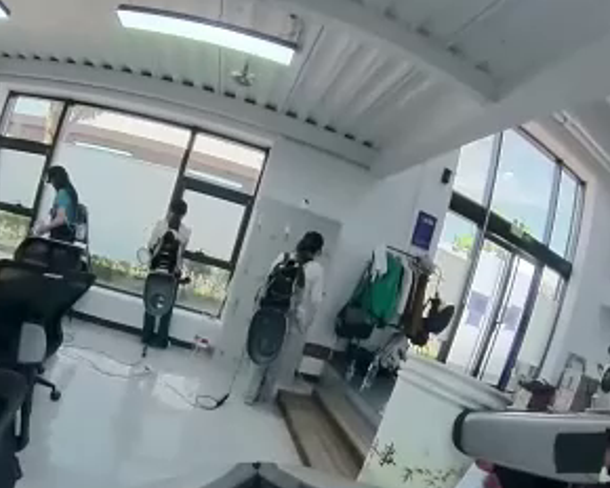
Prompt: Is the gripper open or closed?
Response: Can't tell from this view

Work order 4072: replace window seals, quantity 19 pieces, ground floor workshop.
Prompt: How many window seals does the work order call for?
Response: The work order calls for 19 pieces.

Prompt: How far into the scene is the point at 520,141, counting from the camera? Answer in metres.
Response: Maybe 5.16 meters.

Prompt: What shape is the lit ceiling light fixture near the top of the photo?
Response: It is a long, thin rectangle.

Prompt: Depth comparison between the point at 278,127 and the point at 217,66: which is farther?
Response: The point at 278,127 is the more distant one.

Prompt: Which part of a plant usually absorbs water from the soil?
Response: The roots usually absorb water from the soil.

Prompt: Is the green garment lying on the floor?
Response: No, the green garment is hanging on a clothes rack.

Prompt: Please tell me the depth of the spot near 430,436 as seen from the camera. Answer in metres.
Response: 0.16 meters from the camera.

